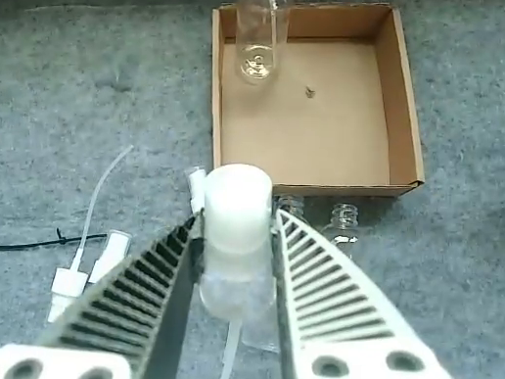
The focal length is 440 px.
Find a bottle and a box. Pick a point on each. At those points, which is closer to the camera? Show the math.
Bottle: at (265, 3), depth ≈ 30.5 cm
Box: at (330, 128), depth ≈ 37.9 cm
Compare the depths: 30.5 < 37.9
Closer: bottle
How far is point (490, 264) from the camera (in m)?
0.344
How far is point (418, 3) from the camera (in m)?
0.419
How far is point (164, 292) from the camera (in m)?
0.100
